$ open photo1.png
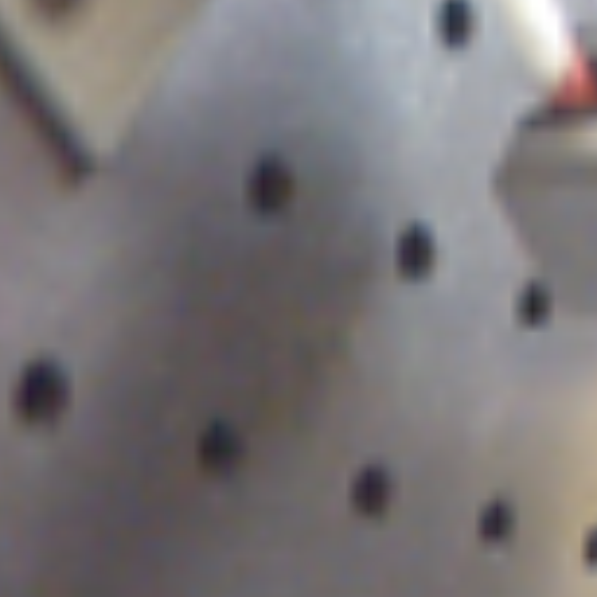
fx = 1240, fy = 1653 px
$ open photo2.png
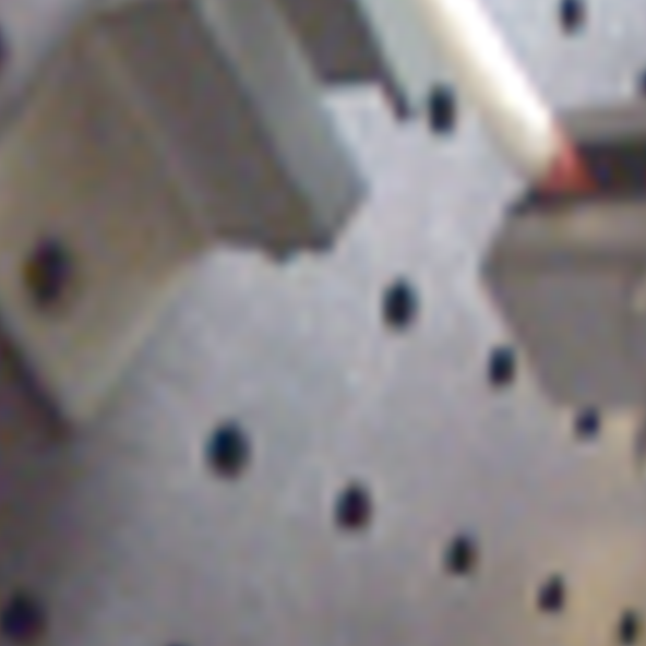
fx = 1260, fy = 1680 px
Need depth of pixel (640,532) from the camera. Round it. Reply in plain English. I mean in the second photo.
Roughly 9 inches from the viewpoint.
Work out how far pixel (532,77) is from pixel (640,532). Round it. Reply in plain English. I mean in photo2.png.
It's about 3 inches.
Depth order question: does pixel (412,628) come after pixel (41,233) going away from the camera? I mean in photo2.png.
yes
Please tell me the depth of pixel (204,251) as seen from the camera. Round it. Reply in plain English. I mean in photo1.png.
I'd estimate 6 inches.
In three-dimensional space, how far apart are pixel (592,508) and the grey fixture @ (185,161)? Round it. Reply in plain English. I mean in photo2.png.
Somewhere around 4 inches.
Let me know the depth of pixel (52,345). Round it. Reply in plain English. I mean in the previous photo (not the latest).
5 inches from the camera.
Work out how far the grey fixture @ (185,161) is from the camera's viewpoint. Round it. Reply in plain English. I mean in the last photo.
The depth is 6 inches.
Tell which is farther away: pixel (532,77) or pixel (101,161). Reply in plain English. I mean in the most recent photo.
Pixel (532,77), by depth.
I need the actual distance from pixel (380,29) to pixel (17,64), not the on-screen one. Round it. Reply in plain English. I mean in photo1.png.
~2 inches
